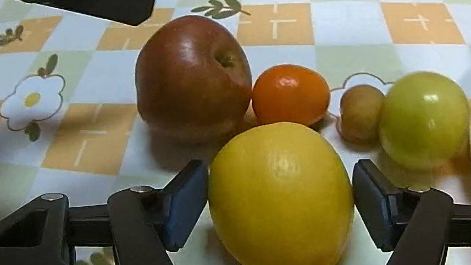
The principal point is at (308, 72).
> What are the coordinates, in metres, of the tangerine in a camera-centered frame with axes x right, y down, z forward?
0.005, 0.010, 0.204
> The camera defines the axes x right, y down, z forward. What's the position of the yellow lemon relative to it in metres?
0.000, 0.037, 0.118
